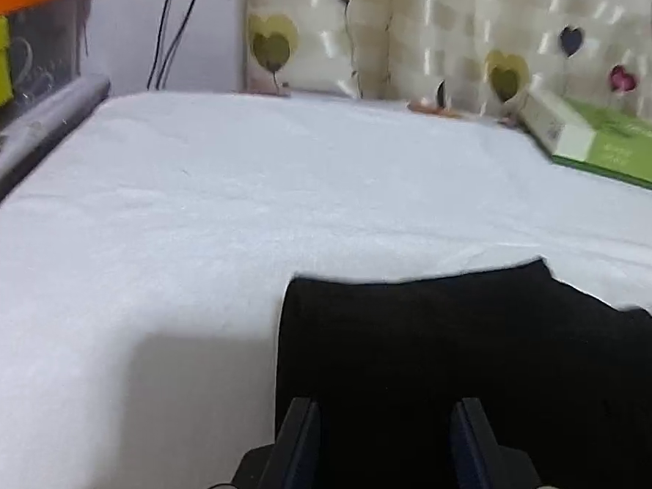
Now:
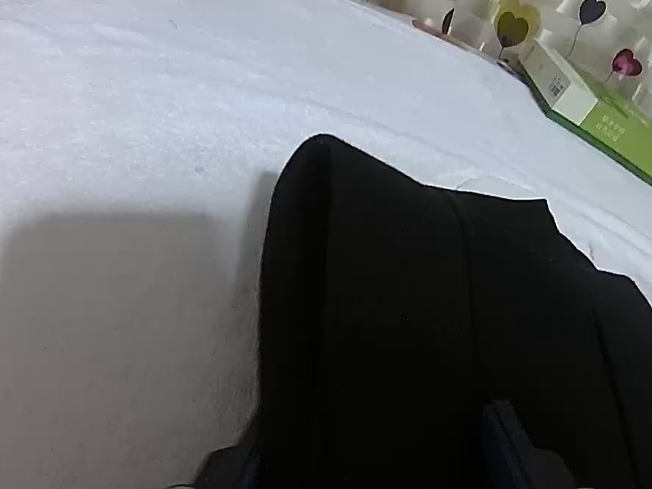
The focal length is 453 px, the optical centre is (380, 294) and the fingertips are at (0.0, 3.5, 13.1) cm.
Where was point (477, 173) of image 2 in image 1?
[482, 247]
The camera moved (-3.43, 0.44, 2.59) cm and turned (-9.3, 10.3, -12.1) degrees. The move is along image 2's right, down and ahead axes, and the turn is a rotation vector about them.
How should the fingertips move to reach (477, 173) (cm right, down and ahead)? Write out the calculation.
Same point in image 1: (482, 247)
Lens distortion: small
Without the rotation = (482, 247) rotated by (9.3, -10.3, 12.1) degrees = (416, 188)
Parallax in x = 416 − 477 = -61 px
Pixels from centre = 416 − 380 = 36 px
Depth = (focal length × move right − pixels from centre × move ahead) / parallax = (453 × (-3.43) − 36 × 2.59) / (-61) = (-1553.79 − 93.24) / (-61) = -1647.03 / (-61) = 27.0 cm
Right of the camera ≈ 6.1 cm
Down from the camera ≈ -7.5 cm
From the fingertips = (right, down, depth) − fingertips = (6.1, -7.5, 27.0) − (0.0, 3.5, 13.1) = (6.1, -11.0, 13.9) cm
Between the fingers? no
